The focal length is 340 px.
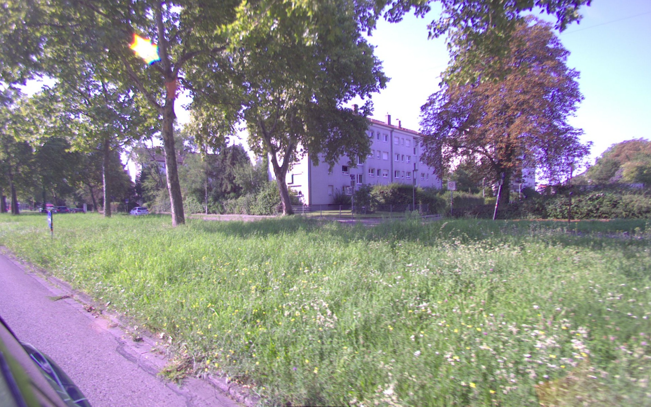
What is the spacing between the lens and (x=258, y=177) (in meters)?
42.5

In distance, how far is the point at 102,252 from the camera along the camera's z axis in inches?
305

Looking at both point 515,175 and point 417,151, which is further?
point 417,151

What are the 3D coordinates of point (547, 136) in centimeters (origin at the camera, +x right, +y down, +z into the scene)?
(1440, -408, 2145)

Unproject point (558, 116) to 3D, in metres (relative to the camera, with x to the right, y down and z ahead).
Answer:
(16.55, -5.82, 23.46)

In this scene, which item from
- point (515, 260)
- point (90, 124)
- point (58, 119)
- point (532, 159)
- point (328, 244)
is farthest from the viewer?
point (532, 159)

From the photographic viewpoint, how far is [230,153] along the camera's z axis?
147 ft

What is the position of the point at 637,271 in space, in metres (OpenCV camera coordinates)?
(3.54, 0.75, 3.77)

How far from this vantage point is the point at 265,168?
46967 mm

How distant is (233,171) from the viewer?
146ft

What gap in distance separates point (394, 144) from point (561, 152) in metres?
32.0

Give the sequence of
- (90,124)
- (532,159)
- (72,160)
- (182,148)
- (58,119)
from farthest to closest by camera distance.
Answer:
1. (182,148)
2. (72,160)
3. (532,159)
4. (58,119)
5. (90,124)

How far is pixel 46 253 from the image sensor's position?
795 cm

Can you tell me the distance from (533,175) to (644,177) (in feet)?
32.2

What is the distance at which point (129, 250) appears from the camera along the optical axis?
7.10m

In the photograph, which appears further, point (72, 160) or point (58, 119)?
point (72, 160)

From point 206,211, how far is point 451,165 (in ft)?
115

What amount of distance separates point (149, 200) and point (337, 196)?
44.0 meters

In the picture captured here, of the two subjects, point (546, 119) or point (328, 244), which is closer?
point (328, 244)

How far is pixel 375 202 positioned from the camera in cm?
3503

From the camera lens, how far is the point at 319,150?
27.0 metres

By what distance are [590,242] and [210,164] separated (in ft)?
150

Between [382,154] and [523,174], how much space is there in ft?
100
